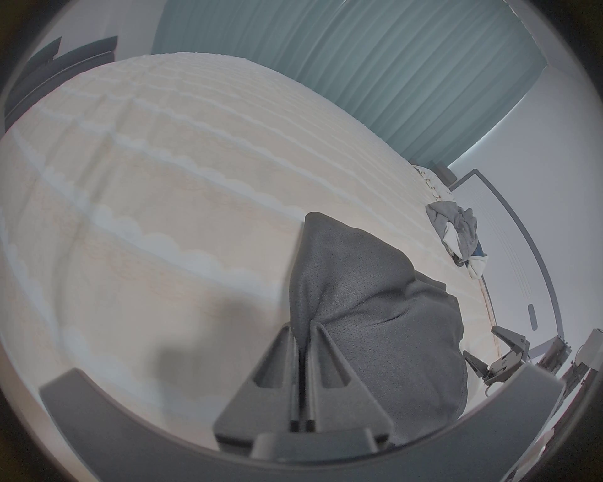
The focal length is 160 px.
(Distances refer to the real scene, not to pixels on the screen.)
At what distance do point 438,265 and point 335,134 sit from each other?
0.412 metres

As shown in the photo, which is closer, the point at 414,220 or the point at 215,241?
the point at 215,241

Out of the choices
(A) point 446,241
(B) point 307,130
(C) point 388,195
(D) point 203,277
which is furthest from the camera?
(A) point 446,241

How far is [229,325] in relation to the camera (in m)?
0.082

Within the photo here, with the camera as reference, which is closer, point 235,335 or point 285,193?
point 235,335

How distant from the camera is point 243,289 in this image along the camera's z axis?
3.82 inches

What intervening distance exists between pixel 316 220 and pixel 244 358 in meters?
0.118

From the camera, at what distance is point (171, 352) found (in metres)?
0.059

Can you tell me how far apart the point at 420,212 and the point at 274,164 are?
46.1cm

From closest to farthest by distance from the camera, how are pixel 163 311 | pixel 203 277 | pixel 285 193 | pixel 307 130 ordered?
1. pixel 163 311
2. pixel 203 277
3. pixel 285 193
4. pixel 307 130

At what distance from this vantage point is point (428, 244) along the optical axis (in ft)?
1.069

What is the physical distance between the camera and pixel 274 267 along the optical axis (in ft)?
0.378

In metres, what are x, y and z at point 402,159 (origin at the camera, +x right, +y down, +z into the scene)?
(0.738, -0.592, 0.983)

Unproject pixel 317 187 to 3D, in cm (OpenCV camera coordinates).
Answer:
(2.1, -6.5, 19.4)

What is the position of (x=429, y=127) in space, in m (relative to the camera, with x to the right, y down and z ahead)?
(1.170, -1.029, 1.043)

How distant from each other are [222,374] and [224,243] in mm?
80

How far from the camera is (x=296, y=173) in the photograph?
0.188 m

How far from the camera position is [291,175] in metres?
0.181

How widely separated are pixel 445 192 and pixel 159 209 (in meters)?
1.355

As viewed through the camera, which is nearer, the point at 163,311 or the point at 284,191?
the point at 163,311

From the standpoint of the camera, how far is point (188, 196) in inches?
4.21

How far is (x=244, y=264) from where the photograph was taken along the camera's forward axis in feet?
0.347
